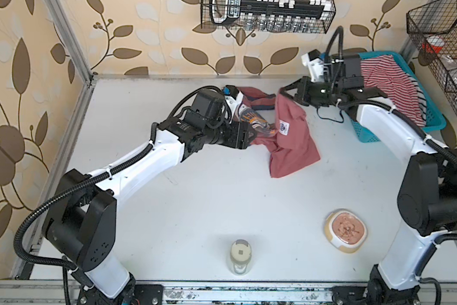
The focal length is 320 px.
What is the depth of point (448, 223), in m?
0.520
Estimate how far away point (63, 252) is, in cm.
46.6
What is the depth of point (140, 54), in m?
1.184
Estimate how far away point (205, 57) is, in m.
1.195
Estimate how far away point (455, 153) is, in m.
0.507
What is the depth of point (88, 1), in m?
1.021
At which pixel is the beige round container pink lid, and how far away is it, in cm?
(346, 230), 84.0 cm
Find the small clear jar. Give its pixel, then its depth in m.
(240, 258), 0.725 m
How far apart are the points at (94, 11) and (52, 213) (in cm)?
76.4
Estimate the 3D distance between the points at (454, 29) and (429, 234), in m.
0.657
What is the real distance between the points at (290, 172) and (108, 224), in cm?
63.6
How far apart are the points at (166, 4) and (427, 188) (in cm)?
85.9
